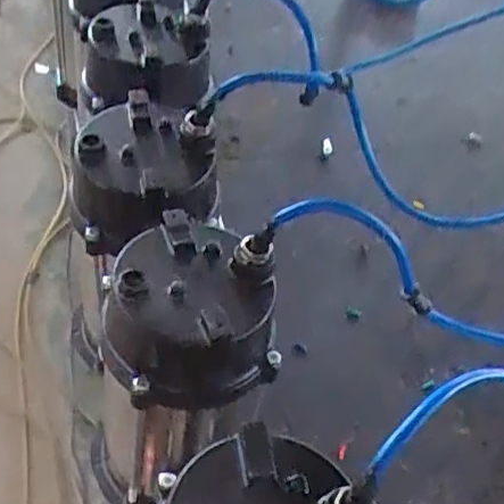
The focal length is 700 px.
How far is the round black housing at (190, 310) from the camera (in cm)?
48.4
